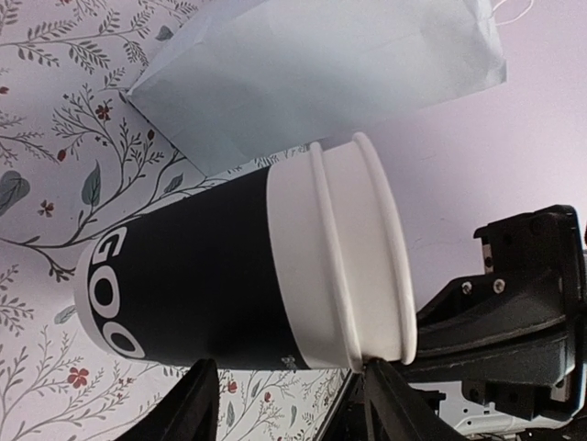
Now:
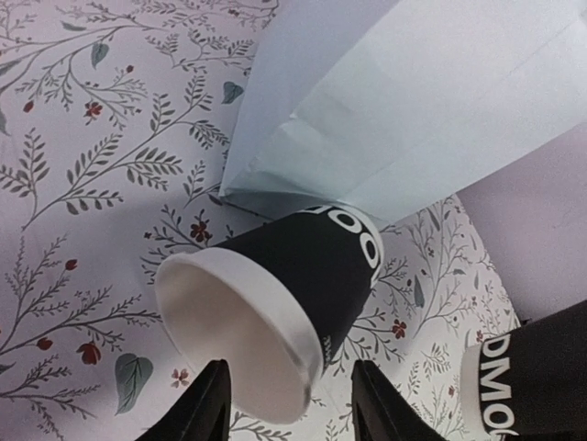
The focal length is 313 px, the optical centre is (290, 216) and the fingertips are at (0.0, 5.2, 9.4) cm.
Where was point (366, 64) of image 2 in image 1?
[261, 21]
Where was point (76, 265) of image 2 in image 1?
[7, 92]
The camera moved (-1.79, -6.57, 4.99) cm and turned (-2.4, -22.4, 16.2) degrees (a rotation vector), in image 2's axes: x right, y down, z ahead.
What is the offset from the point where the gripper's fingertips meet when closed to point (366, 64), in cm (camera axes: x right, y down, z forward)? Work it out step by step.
In image 1: (261, 21)
Lens distortion: too large to triangulate
Depth by eye ≈ 11.1 cm
Right of the camera ≈ 3.0 cm
Down from the camera ≈ -5.9 cm
From the fingertips = (right, down, depth) - fingertips = (3.0, -5.9, 11.1) - (0.0, 5.2, 9.4) = (3.0, -11.1, 1.7) cm
Would the fingertips close on that exact spot? no
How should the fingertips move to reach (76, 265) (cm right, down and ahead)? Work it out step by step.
In image 1: (7, 92)
Lens distortion: too large to triangulate
Depth by eye ≈ 13.7 cm
Right of the camera ≈ -11.3 cm
Down from the camera ≈ 2.6 cm
From the fingertips = (right, down, depth) - fingertips = (-11.3, 2.6, 13.7) - (0.0, 5.2, 9.4) = (-11.3, -2.6, 4.3) cm
Would the fingertips close on that exact spot? no
